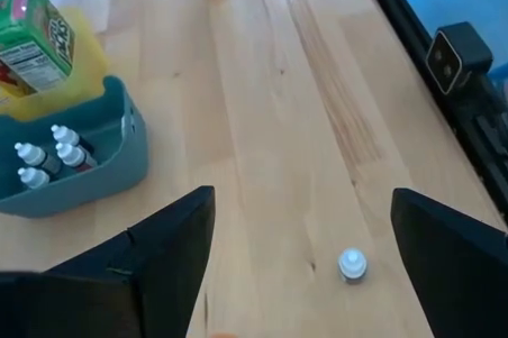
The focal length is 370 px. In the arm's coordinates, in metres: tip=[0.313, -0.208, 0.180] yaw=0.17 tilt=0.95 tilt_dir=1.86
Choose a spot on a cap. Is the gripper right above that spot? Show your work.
Cap: pixel (351, 261)
Spot straight below the gripper: (326, 308)
Offset right in the image: about 0.019 m
Offset up in the image: about 0.021 m
Image right, in the arm's axes = (cos(yaw), sin(yaw)) = (cos(0.17), sin(0.17)) = (0.986, 0.169)
Image up, in the arm's axes = (-sin(yaw), cos(yaw)) = (-0.169, 0.986)
Move = offset right * image right + offset up * image up = 0.019 * (0.986, 0.169) + 0.021 * (-0.169, 0.986) = (0.015, 0.024) m
Target = tip + move = (0.313, -0.208) + (0.015, 0.024) = (0.328, -0.184) m
Length of the move = sqrt(0.015^2 + 0.024^2) = 0.028 m
Lined up (within 0.02 m)? 0.028 >= 0.02, so no
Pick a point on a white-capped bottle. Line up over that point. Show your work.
White-capped bottle: pixel (34, 176)
Spot straight below the gripper: (326, 308)
Offset right in the image: about -0.250 m
Offset up in the image: about 0.109 m
Image right, in the arm's axes = (cos(yaw), sin(yaw)) = (cos(0.17), sin(0.17)) = (0.986, 0.169)
Image up, in the arm's axes = (-sin(yaw), cos(yaw)) = (-0.169, 0.986)
Move = offset right * image right + offset up * image up = -0.250 * (0.986, 0.169) + 0.109 * (-0.169, 0.986) = (-0.265, 0.065) m
Target = tip + move = (0.313, -0.208) + (-0.265, 0.065) = (0.048, -0.143) m
Length of the move = sqrt((-0.265)^2 + 0.065^2) = 0.273 m
Already lined up (within 0.02 m)? 0.273 >= 0.02, so no
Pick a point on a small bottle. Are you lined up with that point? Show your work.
Small bottle: pixel (32, 153)
Spot straight below the gripper: (326, 308)
Offset right in the image: about -0.263 m
Offset up in the image: about 0.135 m
Image right, in the arm's axes = (cos(yaw), sin(yaw)) = (cos(0.17), sin(0.17)) = (0.986, 0.169)
Image up, in the arm's axes = (-sin(yaw), cos(yaw)) = (-0.169, 0.986)
Move = offset right * image right + offset up * image up = -0.263 * (0.986, 0.169) + 0.135 * (-0.169, 0.986) = (-0.282, 0.089) m
Target = tip + move = (0.313, -0.208) + (-0.282, 0.089) = (0.031, -0.119) m
Length of the move = sqrt((-0.282)^2 + 0.089^2) = 0.296 m
Lined up (within 0.02 m)? 0.296 >= 0.02, so no
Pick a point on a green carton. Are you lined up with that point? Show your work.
Green carton: pixel (29, 35)
Spot straight below the gripper: (326, 308)
Offset right in the image: about -0.234 m
Offset up in the image: about 0.205 m
Image right, in the arm's axes = (cos(yaw), sin(yaw)) = (cos(0.17), sin(0.17)) = (0.986, 0.169)
Image up, in the arm's axes = (-sin(yaw), cos(yaw)) = (-0.169, 0.986)
Move = offset right * image right + offset up * image up = -0.234 * (0.986, 0.169) + 0.205 * (-0.169, 0.986) = (-0.265, 0.163) m
Target = tip + move = (0.313, -0.208) + (-0.265, 0.163) = (0.048, -0.045) m
Length of the move = sqrt((-0.265)^2 + 0.163^2) = 0.311 m
Lined up (within 0.02 m)? 0.311 >= 0.02, so no
